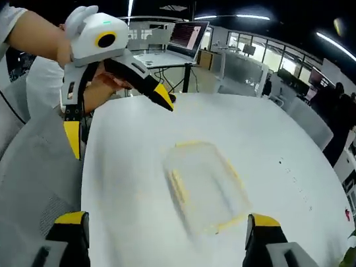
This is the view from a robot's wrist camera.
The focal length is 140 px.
- Give me the depth of the laptop located at (185,38). A rough figure will do. Answer in a sentence.
- The laptop located at (185,38) is at a depth of 26 inches.
- I want to know how far the container located at (204,186) is from the camera. A rough figure will do. Tell me briefly.
- The depth of the container located at (204,186) is 11 inches.
- Which of the spot at pixel (183,28) and the spot at pixel (233,245) is the camera farther from? Answer in a sentence.
- Of the spot at pixel (183,28) and the spot at pixel (233,245), the one farther from the camera is the spot at pixel (183,28).
- What is the depth value of the spot at pixel (120,120)? A rough figure will do. Answer in a sentence.
- The range from the camera to the spot at pixel (120,120) is 17 inches.
- Please report the distance between the lens and the spot at pixel (254,228). A rough figure will do. Answer in a sentence.
- Looking through the camera, the spot at pixel (254,228) is about 3 inches away.
